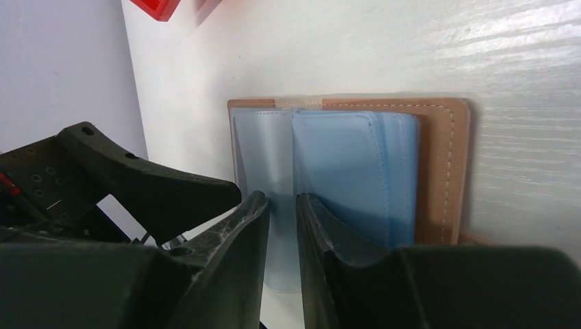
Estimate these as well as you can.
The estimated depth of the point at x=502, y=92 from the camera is 7.6 centimetres.
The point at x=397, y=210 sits 10.1 centimetres from the camera.
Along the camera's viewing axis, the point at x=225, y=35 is 20.7 centimetres out.
